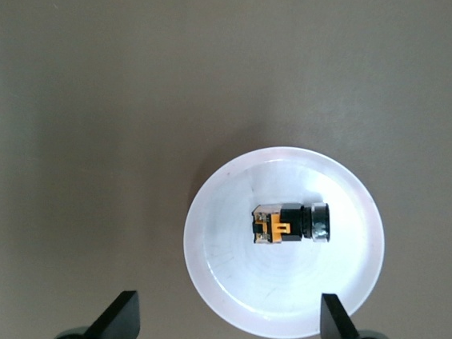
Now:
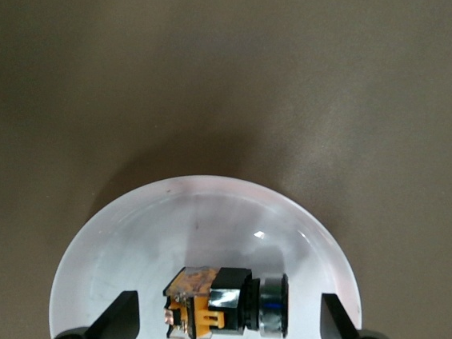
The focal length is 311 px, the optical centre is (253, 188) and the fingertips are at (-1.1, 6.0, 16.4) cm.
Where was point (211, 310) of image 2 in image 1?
[282, 222]
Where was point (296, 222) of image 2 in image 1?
[319, 165]
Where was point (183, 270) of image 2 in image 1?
[259, 206]
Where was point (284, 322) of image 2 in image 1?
[327, 230]
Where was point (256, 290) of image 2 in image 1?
[309, 213]
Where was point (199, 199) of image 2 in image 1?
[249, 172]
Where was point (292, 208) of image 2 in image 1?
[314, 156]
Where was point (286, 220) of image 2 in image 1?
[313, 166]
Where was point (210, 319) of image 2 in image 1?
[281, 228]
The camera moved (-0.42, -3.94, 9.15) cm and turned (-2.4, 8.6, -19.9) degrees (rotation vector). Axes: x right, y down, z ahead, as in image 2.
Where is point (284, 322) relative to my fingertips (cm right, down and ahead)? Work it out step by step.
Same point in image 1: (327, 230)
Lens distortion: small
With the camera's turn undone = (327, 230) rotated by (2.4, -8.6, 19.9) degrees = (264, 230)
Parallax in y = 230 − 322 = -92 px
Pixels from centre = 230 − 188 = 42 px
Depth = (focal length × move down − pixels from centre × move ahead) ÷ parallax = (311 × (-3.94) − 42 × 9.15) ÷ (-92) = (-1225.34 − 384.3) ÷ (-92) = -1609.64 ÷ (-92) = 17.5 cm
Right of the camera = (x − centre x) × depth ÷ focal length = (284 − 253) × 17.5 ÷ 311 = 1.7 cm
Down from the camera = (y − centre y) × depth ÷ focal length = (322 − 188) × 17.5 ÷ 311 = 7.5 cm
From the fingertips = (right, down, depth) − fingertips = (1.7, 7.5, 17.5) − (-1.1, 6.0, 16.4) = (2.8, 1.5, 1.1) cm
If I closed now, would that point be between the fingertips? no
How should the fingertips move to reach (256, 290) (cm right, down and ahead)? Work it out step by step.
Same point in image 1: (309, 213)
Lens distortion: small
With the camera's turn undone = (309, 213) rotated by (2.4, -8.6, 19.9) degrees = (253, 209)
Parallax in y = 209 − 290 = -81 px
Pixels from centre = 209 − 188 = 21 px
Depth = (focal length × move down − pixels from centre × move ahead) ÷ parallax = (311 × (-3.94) − 21 × 9.15) ÷ (-81) = (-1225.34 − 192.15) ÷ (-81) = -1417.49 ÷ (-81) = 17.5 cm
Right of the camera = (x − centre x) × depth ÷ focal length = (256 − 253) × 17.5 ÷ 311 = 0.2 cm
Down from the camera = (y − centre y) × depth ÷ focal length = (290 − 188) × 17.5 ÷ 311 = 5.7 cm
From the fingertips = (right, down, depth) − fingertips = (0.2, 5.7, 17.5) − (-1.1, 6.0, 16.4) = (1.3, -0.3, 1.1) cm
If I closed now, would that point be between the fingertips? maybe
